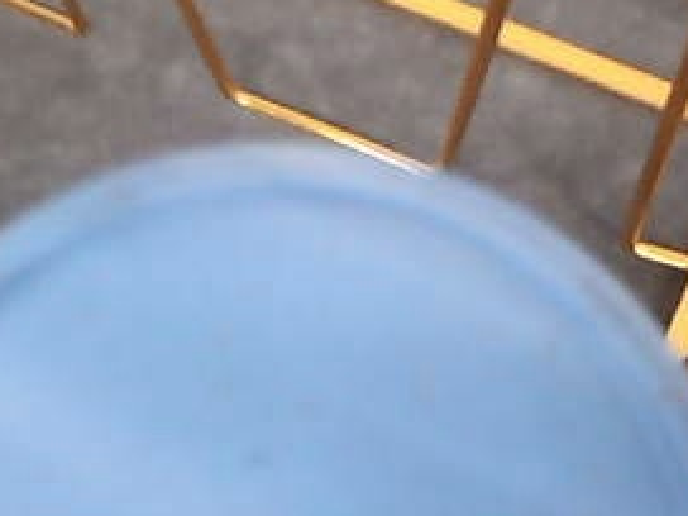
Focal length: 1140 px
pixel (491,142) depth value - 8.9in
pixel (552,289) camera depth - 3.2in
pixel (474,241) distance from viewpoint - 3.3in
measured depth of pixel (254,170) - 3.3in
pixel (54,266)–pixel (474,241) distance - 1.2in
